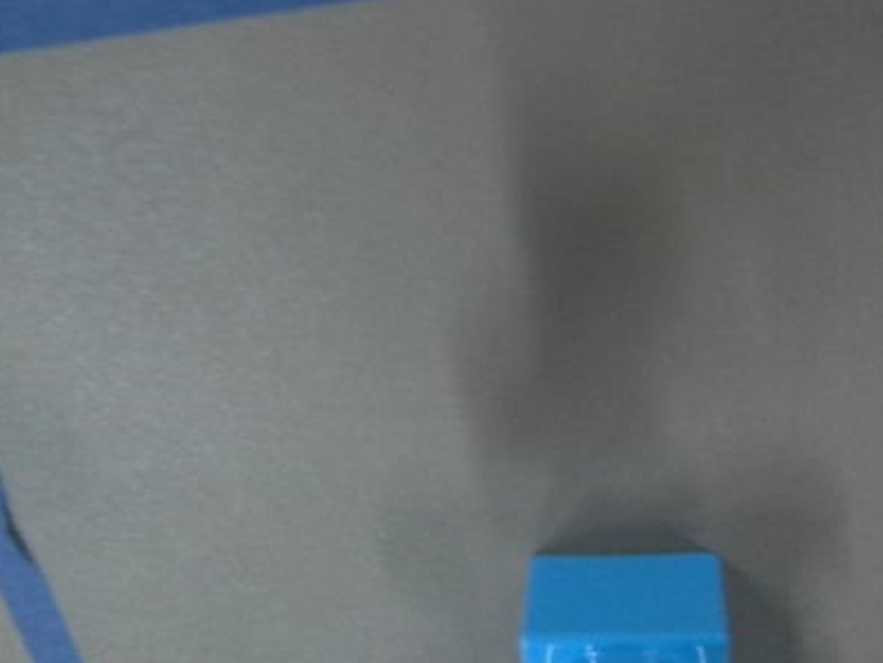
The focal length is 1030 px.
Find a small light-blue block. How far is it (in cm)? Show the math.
Position in the image: (626, 632)
Opposite edges: (521, 659), (728, 653)
Apparent size = sqrt((728 - 521)^2 + (659 - 653)^2) = 207 px
True size ≈ 3.3 cm
Distance from the camera = focal length * true size / apparent size = 1030 * 3.3 / 207 = 16.4 cm
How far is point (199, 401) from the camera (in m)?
0.18
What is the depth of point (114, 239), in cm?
16.9
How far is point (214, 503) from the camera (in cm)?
18.9
